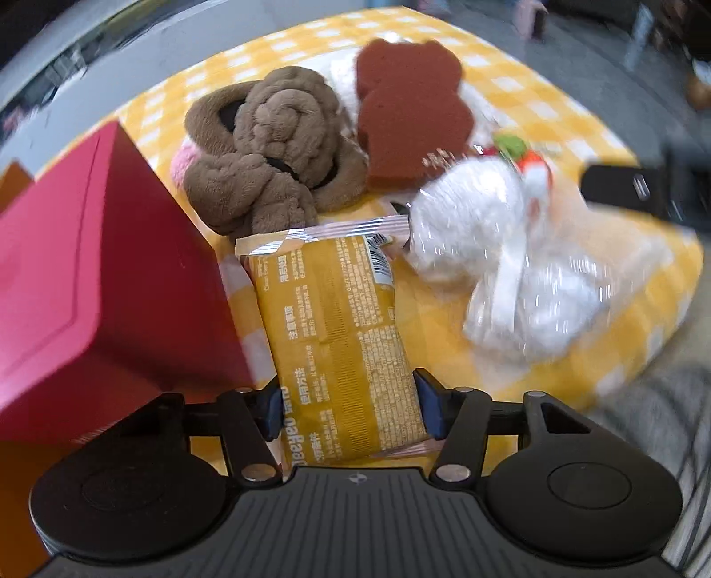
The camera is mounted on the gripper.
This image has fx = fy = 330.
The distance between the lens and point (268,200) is 17.1 centimetres.
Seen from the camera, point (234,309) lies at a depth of 19.1 centimetres.
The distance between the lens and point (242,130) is 18.1 centimetres.
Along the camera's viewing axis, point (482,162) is 15.4 centimetres out.
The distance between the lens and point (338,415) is 13.5 centimetres.
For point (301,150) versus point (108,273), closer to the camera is point (108,273).
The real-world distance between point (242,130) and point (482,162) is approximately 14.3 centimetres.
